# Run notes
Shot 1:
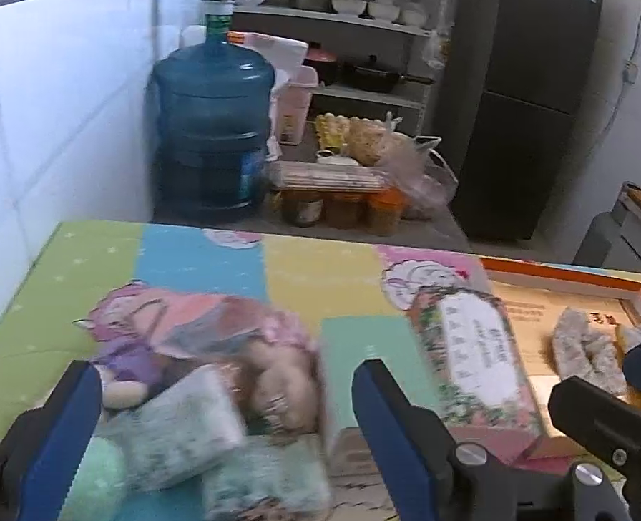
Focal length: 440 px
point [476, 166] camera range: 195 cm.
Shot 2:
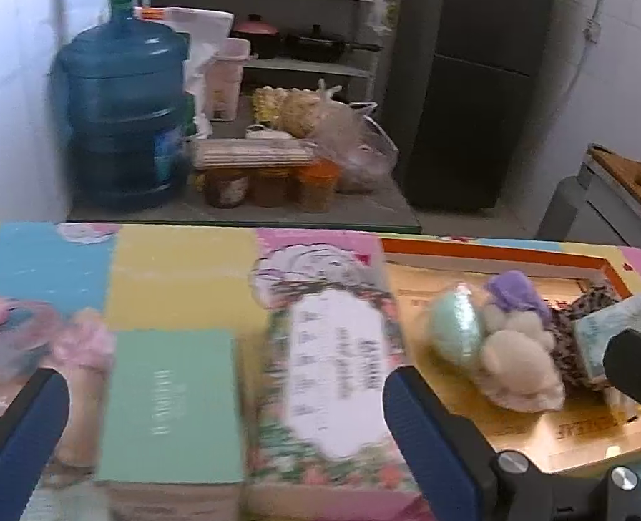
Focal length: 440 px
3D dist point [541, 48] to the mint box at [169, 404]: 209 cm.
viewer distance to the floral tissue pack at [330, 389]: 22 cm.
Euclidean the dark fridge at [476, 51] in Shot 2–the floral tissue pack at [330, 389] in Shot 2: 184 cm.
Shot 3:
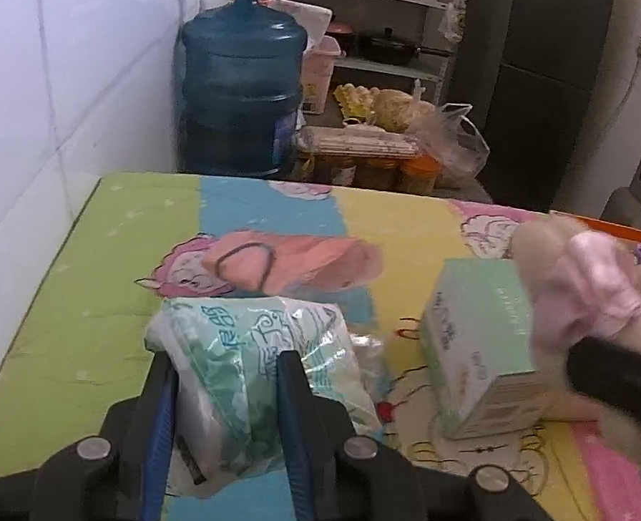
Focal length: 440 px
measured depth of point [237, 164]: 94 cm.
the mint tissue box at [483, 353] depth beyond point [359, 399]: 7 cm.
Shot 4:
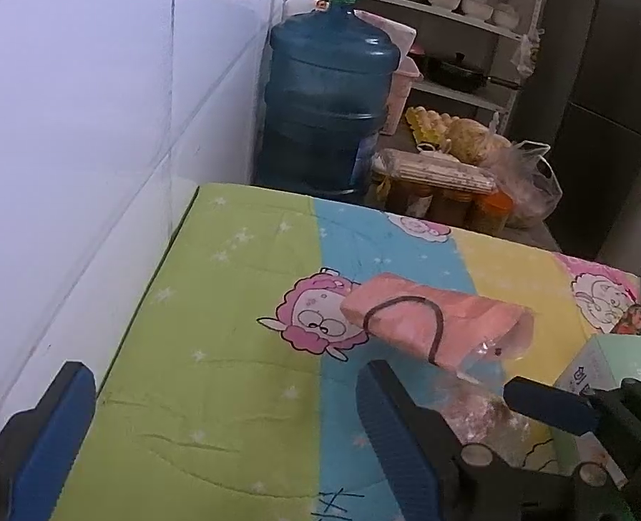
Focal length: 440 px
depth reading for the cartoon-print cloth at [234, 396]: 23 cm.
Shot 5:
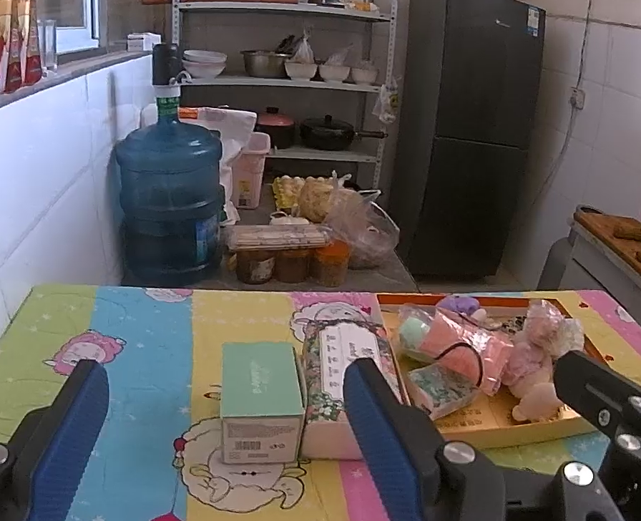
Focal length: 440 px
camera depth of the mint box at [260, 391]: 34 cm.
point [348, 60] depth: 194 cm.
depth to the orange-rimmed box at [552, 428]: 38 cm.
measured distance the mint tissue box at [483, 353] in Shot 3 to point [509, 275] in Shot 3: 7 cm.
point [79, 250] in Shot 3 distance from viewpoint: 31 cm.
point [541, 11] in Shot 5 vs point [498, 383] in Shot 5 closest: Point [498, 383] in Shot 5.
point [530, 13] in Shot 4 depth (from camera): 153 cm.
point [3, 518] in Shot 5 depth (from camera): 5 cm.
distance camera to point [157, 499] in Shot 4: 17 cm.
